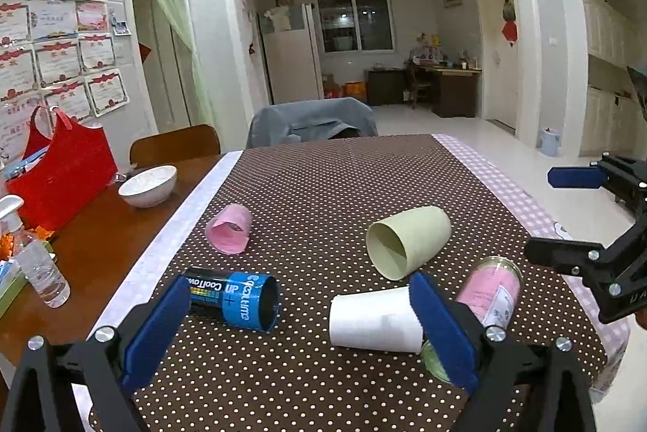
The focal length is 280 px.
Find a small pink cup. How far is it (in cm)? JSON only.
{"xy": [230, 228], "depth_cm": 42.9}
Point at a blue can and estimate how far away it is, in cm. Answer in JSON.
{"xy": [232, 298], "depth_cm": 27.7}
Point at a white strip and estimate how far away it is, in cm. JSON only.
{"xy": [169, 243], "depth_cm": 48.1}
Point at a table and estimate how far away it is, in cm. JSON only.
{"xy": [341, 175], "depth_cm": 62.6}
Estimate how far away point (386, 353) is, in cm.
24.8
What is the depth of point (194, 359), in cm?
26.5
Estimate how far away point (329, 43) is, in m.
4.297
